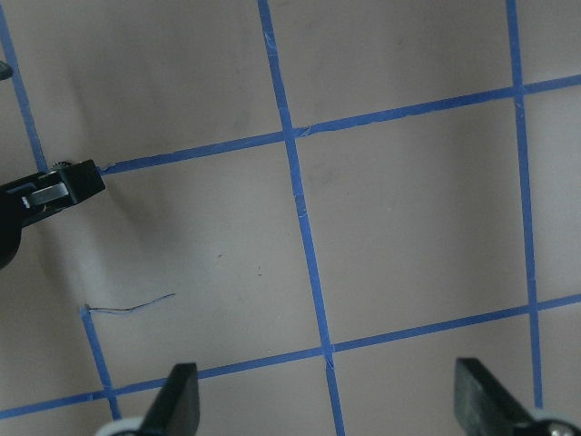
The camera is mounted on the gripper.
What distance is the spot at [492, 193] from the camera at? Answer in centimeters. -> About 44.8 cm.
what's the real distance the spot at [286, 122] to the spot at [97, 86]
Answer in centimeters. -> About 18.4 cm.
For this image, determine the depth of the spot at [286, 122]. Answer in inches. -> About 16.6 in.
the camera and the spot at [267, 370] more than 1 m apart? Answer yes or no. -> No.
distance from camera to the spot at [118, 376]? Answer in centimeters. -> About 46.6 cm.
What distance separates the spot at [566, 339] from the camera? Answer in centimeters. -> About 48.7 cm.
